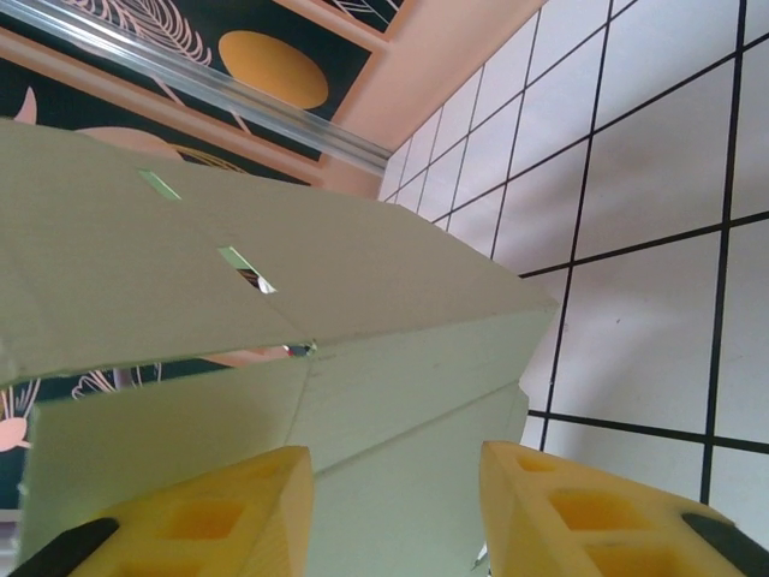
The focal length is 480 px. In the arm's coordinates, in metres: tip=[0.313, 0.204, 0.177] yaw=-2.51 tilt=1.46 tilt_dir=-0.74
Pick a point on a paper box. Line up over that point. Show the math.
Paper box: pixel (139, 259)
Going straight down, the gripper lands: right of the image
Gap right in the image ≈ 0.009 m (measured parallel to the ground, though from here the point appears left of the landing spot)
Gap up in the image ≈ 0.024 m
Image right, in the arm's axes = (cos(yaw), sin(yaw)) = (cos(-2.51), sin(-2.51)) = (-0.807, -0.590)
Image up, in the arm's axes = (-sin(yaw), cos(yaw)) = (0.590, -0.807)
Move = gap right × image right + gap up × image up = 0.009 × (-0.807, -0.590) + 0.024 × (0.590, -0.807) = (0.007, -0.025) m
Target = tip + move = (0.313, 0.204) + (0.007, -0.025) = (0.320, 0.179) m
Distance to move = √(0.007² + (-0.025)²) = 0.026 m
Lined up to begin with (within 0.02 m)? 0.026 ≥ 0.02, so no
